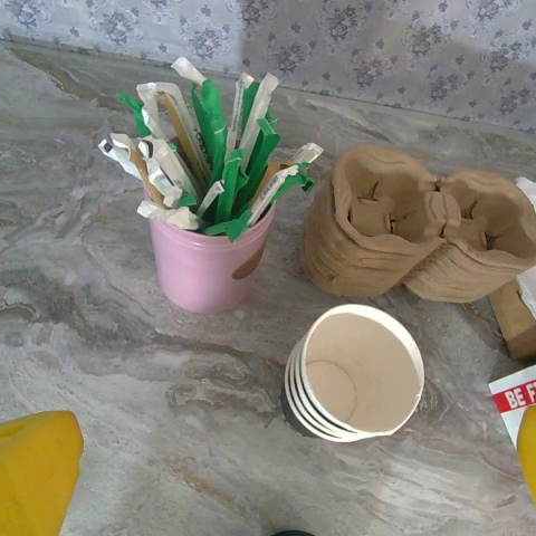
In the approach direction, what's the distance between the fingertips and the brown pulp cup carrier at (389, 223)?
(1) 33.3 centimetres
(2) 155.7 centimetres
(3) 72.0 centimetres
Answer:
1
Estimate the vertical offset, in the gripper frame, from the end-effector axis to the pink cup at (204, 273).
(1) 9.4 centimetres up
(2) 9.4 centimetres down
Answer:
2
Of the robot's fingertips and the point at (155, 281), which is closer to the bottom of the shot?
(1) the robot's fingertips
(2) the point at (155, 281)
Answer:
1
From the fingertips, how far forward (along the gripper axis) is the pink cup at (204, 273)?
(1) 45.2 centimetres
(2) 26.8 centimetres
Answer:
2
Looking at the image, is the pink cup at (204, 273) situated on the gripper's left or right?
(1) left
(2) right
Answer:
1
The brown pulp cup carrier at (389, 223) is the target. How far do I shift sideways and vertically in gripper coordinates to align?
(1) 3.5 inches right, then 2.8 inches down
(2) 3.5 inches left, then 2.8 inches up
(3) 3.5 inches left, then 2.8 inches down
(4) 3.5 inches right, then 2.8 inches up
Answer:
1
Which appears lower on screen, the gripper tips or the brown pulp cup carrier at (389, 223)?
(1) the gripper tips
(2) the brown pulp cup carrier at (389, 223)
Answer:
1
